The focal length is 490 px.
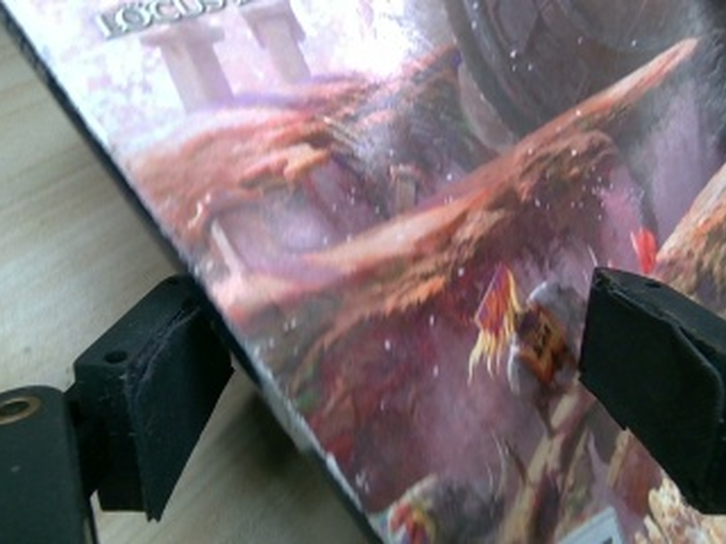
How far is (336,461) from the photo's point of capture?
0.078m

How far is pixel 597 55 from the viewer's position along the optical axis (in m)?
0.104

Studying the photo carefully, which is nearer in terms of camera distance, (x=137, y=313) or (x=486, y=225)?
(x=137, y=313)

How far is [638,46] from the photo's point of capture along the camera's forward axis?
10.8 cm

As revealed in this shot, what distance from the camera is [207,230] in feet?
0.248

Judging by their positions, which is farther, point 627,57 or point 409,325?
point 627,57

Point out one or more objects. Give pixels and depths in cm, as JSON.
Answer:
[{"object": "cover", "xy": [429, 225], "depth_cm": 9.1}]

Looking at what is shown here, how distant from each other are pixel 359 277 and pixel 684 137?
3.72 inches

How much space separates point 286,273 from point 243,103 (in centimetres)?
2.9

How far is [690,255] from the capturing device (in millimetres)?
111

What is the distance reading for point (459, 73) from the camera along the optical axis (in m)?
0.098

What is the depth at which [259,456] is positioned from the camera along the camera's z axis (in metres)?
0.109

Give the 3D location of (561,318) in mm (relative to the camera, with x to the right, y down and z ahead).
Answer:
(40, 9, 98)

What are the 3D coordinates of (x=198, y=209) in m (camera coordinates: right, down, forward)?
(-0.025, -0.010, 0.075)

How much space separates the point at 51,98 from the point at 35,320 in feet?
0.229

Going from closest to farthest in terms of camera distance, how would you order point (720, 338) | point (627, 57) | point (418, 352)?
point (720, 338) < point (418, 352) < point (627, 57)

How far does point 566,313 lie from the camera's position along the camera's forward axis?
0.326 feet

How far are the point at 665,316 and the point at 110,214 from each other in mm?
126
